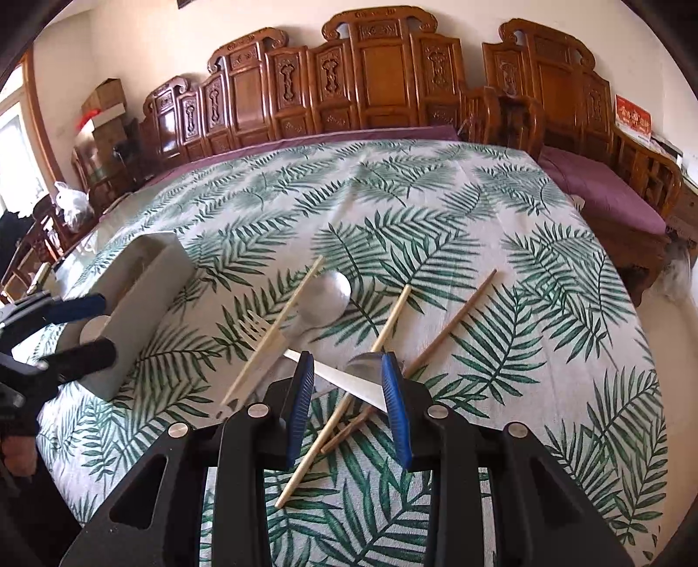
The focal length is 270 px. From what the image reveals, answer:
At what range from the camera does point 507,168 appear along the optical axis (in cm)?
38.5

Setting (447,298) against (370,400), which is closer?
(370,400)

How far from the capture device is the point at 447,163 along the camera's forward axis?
16.05 inches

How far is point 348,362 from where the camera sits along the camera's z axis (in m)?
0.177

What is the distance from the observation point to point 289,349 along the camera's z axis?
201mm

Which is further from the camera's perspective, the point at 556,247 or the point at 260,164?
the point at 260,164

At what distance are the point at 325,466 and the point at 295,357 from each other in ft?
0.275

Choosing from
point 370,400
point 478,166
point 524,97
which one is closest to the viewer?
point 370,400

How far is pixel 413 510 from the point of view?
112 millimetres

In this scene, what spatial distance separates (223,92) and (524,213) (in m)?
1.576

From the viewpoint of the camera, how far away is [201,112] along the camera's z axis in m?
1.149

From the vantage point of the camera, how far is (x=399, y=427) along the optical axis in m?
0.078

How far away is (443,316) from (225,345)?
183 millimetres

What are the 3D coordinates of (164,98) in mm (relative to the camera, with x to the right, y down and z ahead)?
(-1221, -1303, 1103)

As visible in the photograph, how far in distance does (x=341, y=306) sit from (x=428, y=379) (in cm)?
8.8

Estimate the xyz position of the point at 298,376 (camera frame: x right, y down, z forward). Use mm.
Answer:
(-19, 32, 101)

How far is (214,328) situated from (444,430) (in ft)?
0.722

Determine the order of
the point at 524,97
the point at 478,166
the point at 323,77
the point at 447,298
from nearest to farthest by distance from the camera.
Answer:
the point at 447,298 < the point at 478,166 < the point at 524,97 < the point at 323,77

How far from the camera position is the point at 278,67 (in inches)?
37.03

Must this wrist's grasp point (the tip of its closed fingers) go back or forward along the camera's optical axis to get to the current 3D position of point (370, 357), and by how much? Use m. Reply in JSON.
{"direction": "forward", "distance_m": 0.045}

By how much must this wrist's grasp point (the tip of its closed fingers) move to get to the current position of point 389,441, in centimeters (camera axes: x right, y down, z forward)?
(2.5, 5.3, 1.5)

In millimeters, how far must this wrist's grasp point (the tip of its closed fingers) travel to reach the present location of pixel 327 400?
55

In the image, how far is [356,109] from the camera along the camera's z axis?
1.005 meters

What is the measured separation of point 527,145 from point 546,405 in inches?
26.92

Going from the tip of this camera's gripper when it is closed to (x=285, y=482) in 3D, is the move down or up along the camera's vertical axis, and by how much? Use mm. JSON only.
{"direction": "down", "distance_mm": 79}

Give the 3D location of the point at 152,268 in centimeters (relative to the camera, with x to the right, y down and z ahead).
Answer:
(-20.4, -2.8, 22.7)

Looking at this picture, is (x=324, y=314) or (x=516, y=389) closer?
(x=516, y=389)
